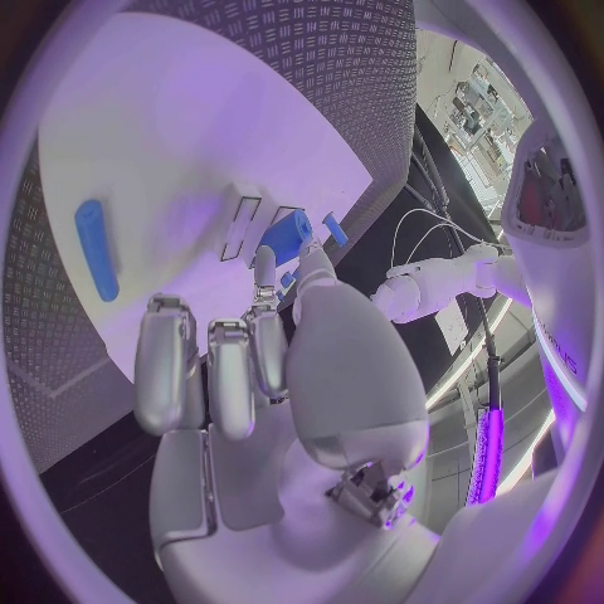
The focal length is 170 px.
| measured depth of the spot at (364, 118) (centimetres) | 13.2 |
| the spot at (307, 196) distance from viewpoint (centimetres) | 18.0 |
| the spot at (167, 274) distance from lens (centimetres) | 11.3 |
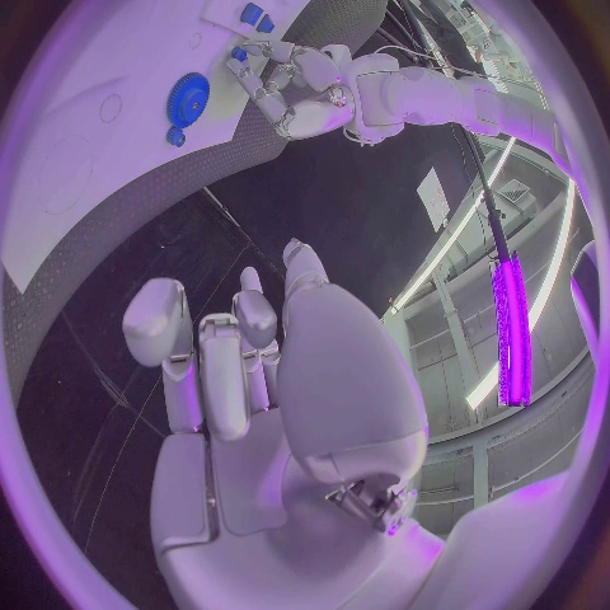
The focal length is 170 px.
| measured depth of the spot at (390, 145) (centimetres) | 72.2 |
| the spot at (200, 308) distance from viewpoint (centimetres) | 66.6 |
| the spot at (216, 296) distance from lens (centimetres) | 72.8 |
